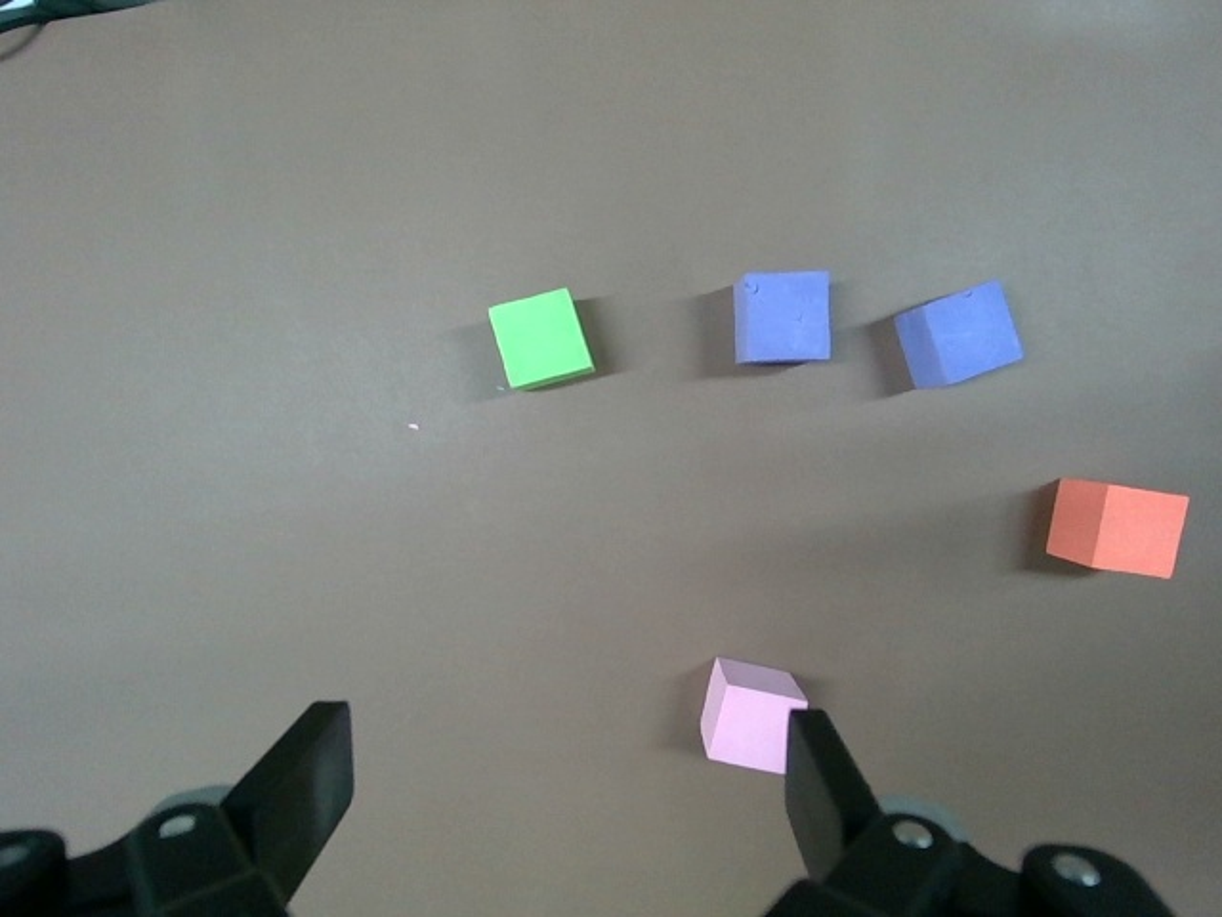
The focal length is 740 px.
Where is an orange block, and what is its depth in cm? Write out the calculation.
Position in the image: (1110, 526)
Edge pixels: (1110, 570), (1123, 486)
Apparent size = sqrt((1123 - 1110)**2 + (570 - 486)**2) = 85 px
Actual size ~ 6.2 cm
Depth = focal length * actual size / apparent size = 740 * 6.2 / 85 = 54.0 cm
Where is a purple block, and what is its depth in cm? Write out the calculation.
Position in the image: (783, 310)
Edge pixels: (736, 317), (829, 317)
Apparent size = 829 - 736 = 93 px
Actual size ~ 6.6 cm
Depth = focal length * actual size / apparent size = 740 * 6.6 / 93 = 52.5 cm
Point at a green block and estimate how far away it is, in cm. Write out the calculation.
Position in the image: (537, 329)
Edge pixels: (529, 298), (553, 382)
Apparent size = sqrt((553 - 529)**2 + (382 - 298)**2) = 87 px
Actual size ~ 6.2 cm
Depth = focal length * actual size / apparent size = 740 * 6.2 / 87 = 52.7 cm
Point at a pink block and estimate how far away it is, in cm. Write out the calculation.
Position in the image: (749, 702)
Edge pixels: (742, 764), (764, 667)
Apparent size = sqrt((764 - 742)**2 + (764 - 667)**2) = 99 px
Actual size ~ 7.5 cm
Depth = focal length * actual size / apparent size = 740 * 7.5 / 99 = 56.1 cm
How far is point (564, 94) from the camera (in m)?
0.570
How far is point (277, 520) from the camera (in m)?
0.596
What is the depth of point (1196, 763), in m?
0.606
